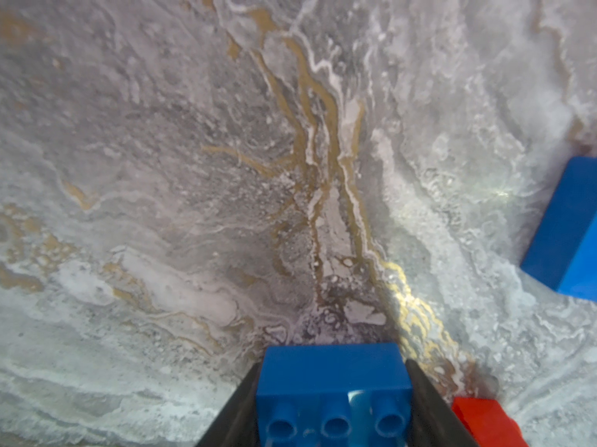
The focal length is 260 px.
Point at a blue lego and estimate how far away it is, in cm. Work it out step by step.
Pixel: (333, 392)
Endpoints: (256, 402), (410, 402)
Size in pixels = 410 − 256 = 154 px
Actual size ≈ 4.7 cm
Distance = focal length × actual size / size in pixels = 260 × 4.7 / 154 = 7.9 cm
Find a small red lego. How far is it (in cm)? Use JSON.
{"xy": [492, 428], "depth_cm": 9.8}
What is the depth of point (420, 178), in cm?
8.1
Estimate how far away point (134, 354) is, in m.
0.091
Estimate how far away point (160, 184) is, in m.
0.076
